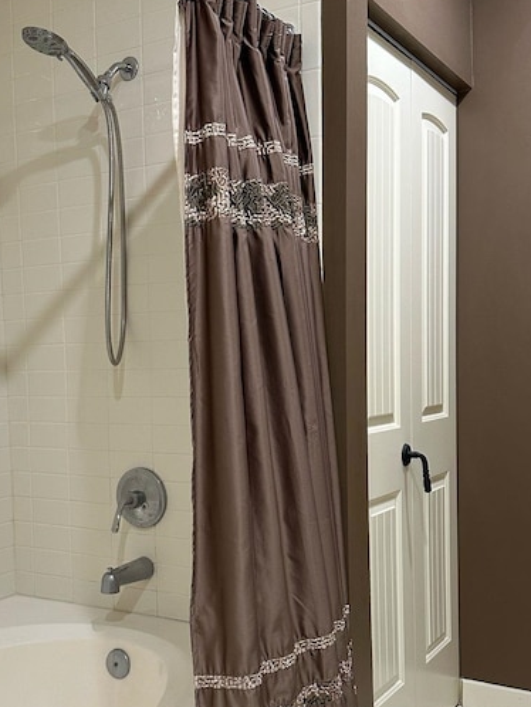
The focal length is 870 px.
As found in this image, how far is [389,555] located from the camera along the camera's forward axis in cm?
241

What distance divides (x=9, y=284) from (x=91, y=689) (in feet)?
3.87

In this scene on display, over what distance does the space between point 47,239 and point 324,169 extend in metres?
0.86

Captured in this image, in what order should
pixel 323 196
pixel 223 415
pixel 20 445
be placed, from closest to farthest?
1. pixel 223 415
2. pixel 323 196
3. pixel 20 445

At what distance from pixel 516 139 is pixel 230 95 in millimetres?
1454

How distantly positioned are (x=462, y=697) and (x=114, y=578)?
1501 mm

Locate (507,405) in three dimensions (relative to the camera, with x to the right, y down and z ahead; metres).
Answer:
(0.79, 0.17, 2.92)

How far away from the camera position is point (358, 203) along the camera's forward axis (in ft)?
7.02

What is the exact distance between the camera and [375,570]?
2.32 m

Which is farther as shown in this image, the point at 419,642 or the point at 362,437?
the point at 419,642

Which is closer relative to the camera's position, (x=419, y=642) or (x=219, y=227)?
(x=219, y=227)

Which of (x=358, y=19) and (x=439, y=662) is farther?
(x=439, y=662)

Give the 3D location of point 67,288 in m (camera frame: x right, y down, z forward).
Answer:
(-0.56, -0.18, 2.46)

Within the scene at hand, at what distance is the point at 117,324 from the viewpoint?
2.39 m

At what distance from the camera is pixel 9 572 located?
2535 millimetres

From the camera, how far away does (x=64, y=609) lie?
2.38 meters

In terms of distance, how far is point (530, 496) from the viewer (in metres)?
2.87

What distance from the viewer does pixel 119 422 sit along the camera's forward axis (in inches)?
93.6

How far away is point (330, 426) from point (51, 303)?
98 centimetres

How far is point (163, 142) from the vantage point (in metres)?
2.30

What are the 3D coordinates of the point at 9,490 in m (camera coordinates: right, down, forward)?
(-0.77, 0.41, 2.56)

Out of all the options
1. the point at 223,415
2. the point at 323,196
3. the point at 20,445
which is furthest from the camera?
the point at 20,445

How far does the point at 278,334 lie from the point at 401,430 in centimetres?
84
